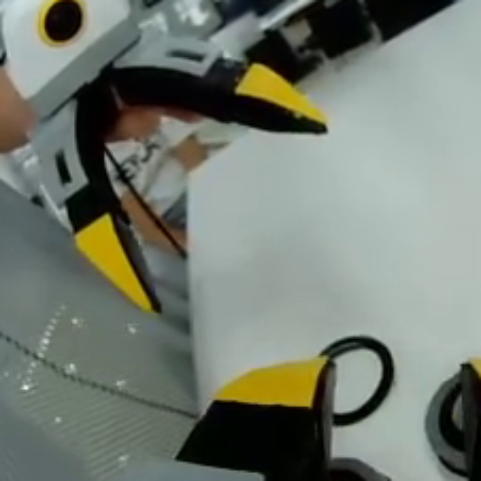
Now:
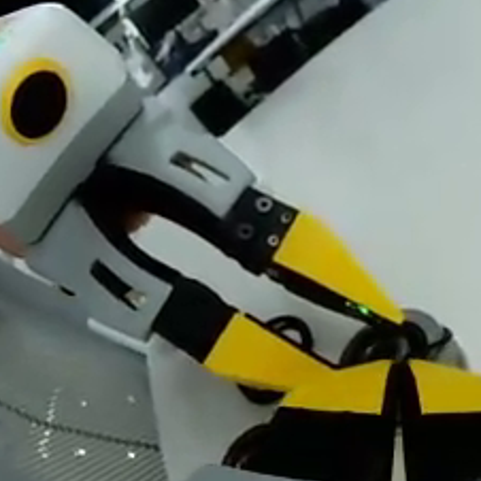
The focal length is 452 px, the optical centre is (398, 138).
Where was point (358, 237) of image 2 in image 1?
[443, 258]
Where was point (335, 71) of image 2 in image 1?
[416, 59]
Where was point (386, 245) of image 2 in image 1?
[474, 275]
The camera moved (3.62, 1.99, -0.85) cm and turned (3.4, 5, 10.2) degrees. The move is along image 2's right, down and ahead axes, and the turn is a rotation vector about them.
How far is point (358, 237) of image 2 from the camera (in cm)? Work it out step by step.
In image 1: (443, 258)
Lens distortion: small
Without the rotation = (443, 258) rotated by (-3.4, -5, -10.2) degrees = (427, 280)
Shift in x = 427 − 358 = 69 px
Pixels from centre = 427 − 398 = 29 px
Depth = (focal length × move right − pixels from centre × move ahead) ÷ shift = (452 × 3.62 − 29 × (-0.85)) ÷ 69 = (1636.24 − (-24.65)) ÷ 69 = 1660.89 ÷ 69 = 24.1 cm
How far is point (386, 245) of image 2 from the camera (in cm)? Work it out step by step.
In image 1: (474, 275)
Lens distortion: too large to triangulate
Depth ≈ 21.3 cm
